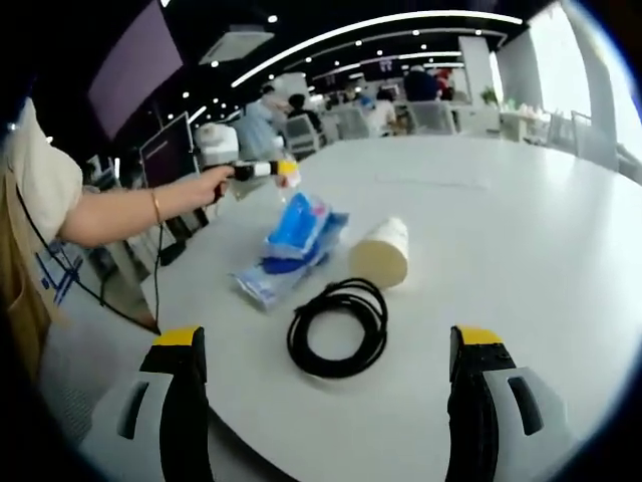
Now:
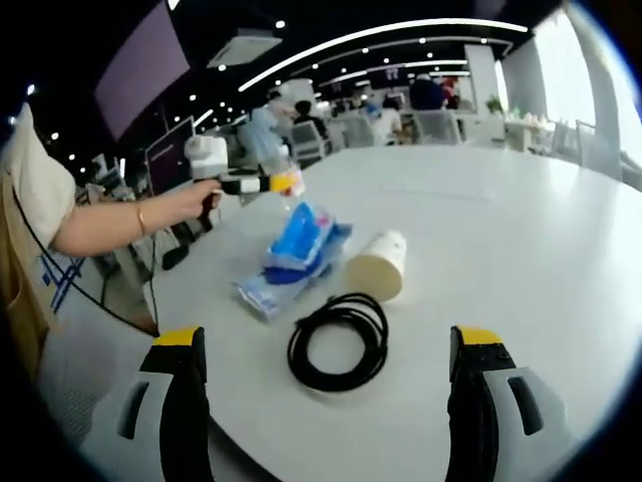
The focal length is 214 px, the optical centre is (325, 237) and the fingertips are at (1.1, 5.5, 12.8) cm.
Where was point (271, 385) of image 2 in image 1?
[271, 372]
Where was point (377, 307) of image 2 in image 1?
[377, 293]
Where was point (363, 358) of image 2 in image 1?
[363, 344]
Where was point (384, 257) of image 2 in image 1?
[390, 243]
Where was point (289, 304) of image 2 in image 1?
[287, 293]
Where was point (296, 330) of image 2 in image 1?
[295, 318]
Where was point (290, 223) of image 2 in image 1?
[286, 214]
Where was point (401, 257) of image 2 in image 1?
[404, 244]
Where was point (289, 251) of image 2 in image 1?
[286, 241]
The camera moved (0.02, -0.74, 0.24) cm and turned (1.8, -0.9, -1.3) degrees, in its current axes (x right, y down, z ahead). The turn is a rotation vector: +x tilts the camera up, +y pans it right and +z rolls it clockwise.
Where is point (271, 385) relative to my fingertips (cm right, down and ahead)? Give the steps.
In image 1: (271, 372)
Lens distortion: too large to triangulate
Estimated depth ≈ 18.4 cm
Right of the camera ≈ -5.8 cm
Down from the camera ≈ 16.0 cm
Offset = (right, down, depth) - fingertips = (-5.8, 16.0, 18.4) - (1.1, 5.5, 12.8) = (-6.9, 10.5, 5.6) cm
Between the fingers? no
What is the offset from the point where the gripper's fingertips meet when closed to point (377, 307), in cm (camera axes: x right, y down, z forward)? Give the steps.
In image 1: (377, 293)
Lens distortion: small
With the camera's turn undone = (377, 293) rotated by (-1.8, 0.9, 1.3) degrees = (380, 302)
Shift in y = 302 - 307 = -5 px, too small to triangulate
Estimated depth ≈ 19.8 cm
Right of the camera ≈ 5.2 cm
Down from the camera ≈ 7.0 cm
Offset = (right, down, depth) - fingertips = (5.2, 7.0, 19.8) - (1.1, 5.5, 12.8) = (4.1, 1.5, 7.0) cm
Between the fingers? no
